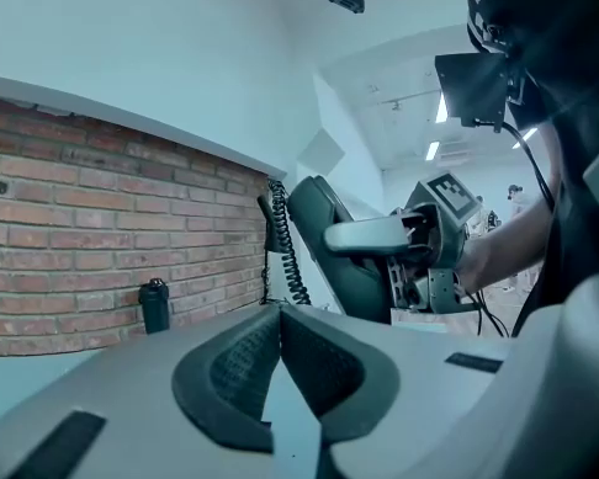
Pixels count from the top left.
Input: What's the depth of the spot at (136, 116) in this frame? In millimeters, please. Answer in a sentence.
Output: From where the picture was taken, the spot at (136, 116) is about 310 millimeters away.
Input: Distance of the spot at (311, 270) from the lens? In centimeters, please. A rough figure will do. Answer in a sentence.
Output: In this image, the depth of the spot at (311, 270) is roughly 98 centimeters.
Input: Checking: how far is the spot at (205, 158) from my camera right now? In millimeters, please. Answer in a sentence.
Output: In camera coordinates, the spot at (205, 158) has a depth of 639 millimeters.
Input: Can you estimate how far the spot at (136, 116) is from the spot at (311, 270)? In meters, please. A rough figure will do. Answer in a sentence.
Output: The distance from the spot at (311, 270) to the spot at (136, 116) is 0.96 meters.
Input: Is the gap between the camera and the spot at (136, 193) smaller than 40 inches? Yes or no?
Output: Yes
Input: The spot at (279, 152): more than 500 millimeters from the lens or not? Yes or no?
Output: Yes
